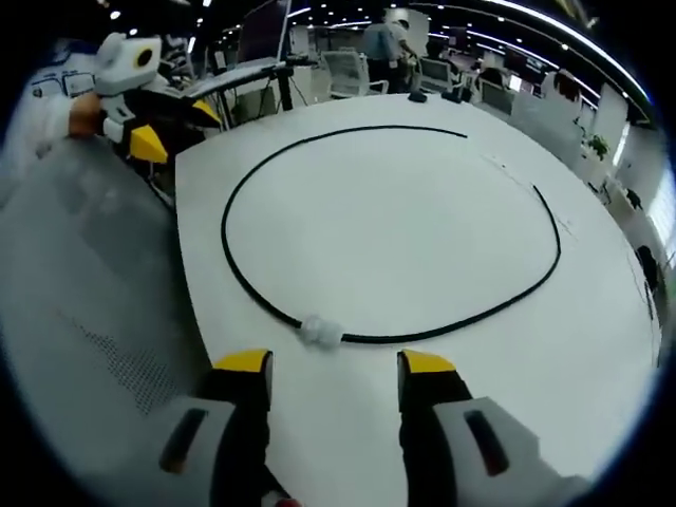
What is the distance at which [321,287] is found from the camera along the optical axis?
207 mm

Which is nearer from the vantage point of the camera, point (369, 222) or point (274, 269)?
point (274, 269)

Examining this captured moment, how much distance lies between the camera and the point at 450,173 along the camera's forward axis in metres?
0.327

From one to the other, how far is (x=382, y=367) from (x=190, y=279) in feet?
0.716

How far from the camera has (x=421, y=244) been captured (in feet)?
0.777

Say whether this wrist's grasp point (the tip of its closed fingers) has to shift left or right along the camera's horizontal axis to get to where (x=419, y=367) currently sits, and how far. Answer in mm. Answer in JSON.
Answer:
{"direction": "right", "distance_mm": 33}

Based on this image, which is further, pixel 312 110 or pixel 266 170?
pixel 312 110

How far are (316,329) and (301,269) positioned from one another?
0.219 feet

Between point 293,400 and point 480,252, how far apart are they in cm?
25.1

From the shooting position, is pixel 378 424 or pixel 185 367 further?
pixel 185 367

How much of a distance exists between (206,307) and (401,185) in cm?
29.3

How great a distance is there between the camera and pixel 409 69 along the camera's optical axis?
224.3 centimetres

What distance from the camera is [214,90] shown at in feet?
1.117

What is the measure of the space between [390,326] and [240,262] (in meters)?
0.166

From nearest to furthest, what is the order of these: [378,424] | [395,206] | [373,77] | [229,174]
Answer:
[378,424]
[395,206]
[229,174]
[373,77]

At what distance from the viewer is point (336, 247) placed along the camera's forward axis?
23.5 cm

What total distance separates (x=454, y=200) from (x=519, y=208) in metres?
0.141

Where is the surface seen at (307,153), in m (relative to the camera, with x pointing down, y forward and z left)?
(-0.177, 0.359, 0.054)

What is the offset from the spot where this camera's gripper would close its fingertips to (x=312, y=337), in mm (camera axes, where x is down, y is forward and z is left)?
(6, 46, 25)

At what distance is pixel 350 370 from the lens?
0.161 metres

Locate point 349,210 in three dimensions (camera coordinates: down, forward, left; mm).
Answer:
(-54, 269, -13)

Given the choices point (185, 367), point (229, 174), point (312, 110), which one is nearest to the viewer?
point (185, 367)

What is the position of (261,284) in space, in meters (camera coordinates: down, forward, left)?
(0.030, 0.209, 0.076)

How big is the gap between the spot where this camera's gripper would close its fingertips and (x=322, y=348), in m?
0.053

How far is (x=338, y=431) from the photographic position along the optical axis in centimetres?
13.0

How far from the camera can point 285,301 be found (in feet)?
0.651

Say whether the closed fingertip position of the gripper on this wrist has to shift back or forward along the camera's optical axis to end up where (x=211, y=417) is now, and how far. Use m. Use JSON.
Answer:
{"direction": "back", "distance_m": 0.078}
